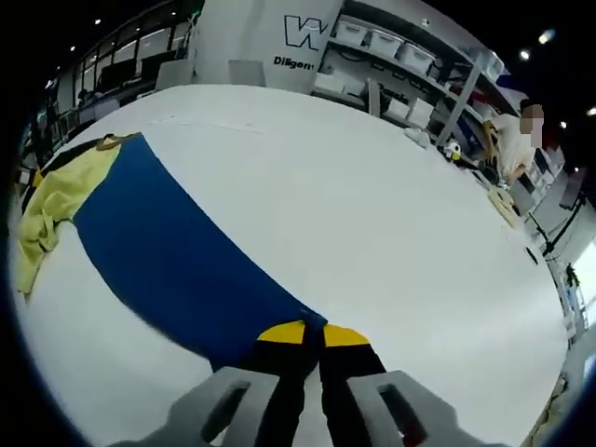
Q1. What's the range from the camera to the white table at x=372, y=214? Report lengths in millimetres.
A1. Approximately 217 mm.

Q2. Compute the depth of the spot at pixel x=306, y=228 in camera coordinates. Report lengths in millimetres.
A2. It's about 176 mm away.

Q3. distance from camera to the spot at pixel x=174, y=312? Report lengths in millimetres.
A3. Looks like 94 mm.

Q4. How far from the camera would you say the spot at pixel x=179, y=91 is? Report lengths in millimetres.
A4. It's 524 mm away.

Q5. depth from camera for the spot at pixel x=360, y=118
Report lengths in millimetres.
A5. About 605 mm from the camera.

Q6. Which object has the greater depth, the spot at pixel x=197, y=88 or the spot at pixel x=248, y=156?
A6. the spot at pixel x=197, y=88

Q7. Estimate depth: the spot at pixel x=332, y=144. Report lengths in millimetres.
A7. I'd say 331 mm.

